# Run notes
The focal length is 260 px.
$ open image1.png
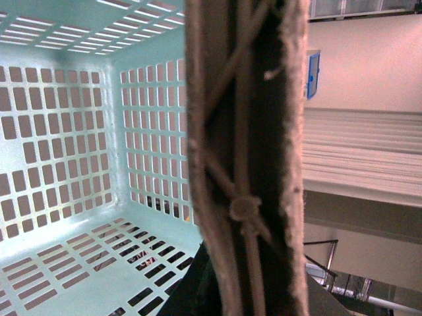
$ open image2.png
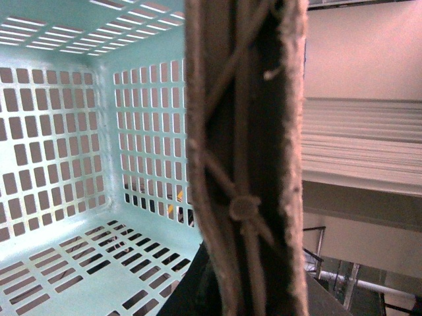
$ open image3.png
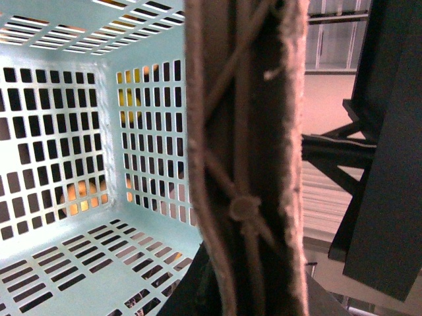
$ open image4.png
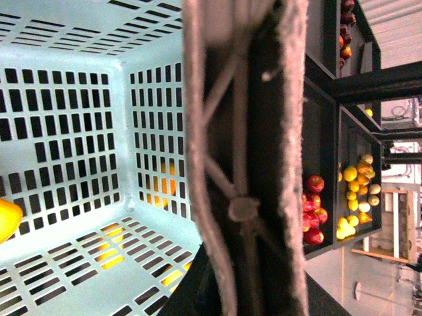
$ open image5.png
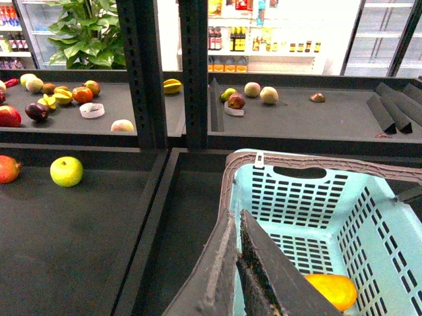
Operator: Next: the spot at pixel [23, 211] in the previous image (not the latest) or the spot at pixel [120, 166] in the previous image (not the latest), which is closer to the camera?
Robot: The spot at pixel [23, 211] in the previous image (not the latest).
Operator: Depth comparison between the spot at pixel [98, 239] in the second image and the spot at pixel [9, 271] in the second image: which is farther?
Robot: The spot at pixel [98, 239] in the second image.
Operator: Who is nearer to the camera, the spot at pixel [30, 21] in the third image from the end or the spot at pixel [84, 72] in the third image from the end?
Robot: The spot at pixel [30, 21] in the third image from the end.
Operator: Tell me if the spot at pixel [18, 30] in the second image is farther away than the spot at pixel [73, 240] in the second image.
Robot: No.
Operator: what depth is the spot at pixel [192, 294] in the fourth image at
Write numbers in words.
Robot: Six centimetres.
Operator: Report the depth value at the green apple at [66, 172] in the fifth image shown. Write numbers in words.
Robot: Seventy-two centimetres.
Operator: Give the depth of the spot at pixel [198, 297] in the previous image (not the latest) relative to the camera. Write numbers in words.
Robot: Six centimetres.
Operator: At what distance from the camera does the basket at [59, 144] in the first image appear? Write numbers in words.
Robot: Twenty-nine centimetres.
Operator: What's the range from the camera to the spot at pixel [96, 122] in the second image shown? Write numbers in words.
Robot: Thirty-one centimetres.
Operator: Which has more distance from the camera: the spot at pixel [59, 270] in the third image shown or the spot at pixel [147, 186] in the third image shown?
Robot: The spot at pixel [147, 186] in the third image shown.
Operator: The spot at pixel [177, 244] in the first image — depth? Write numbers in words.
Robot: Thirty-one centimetres.
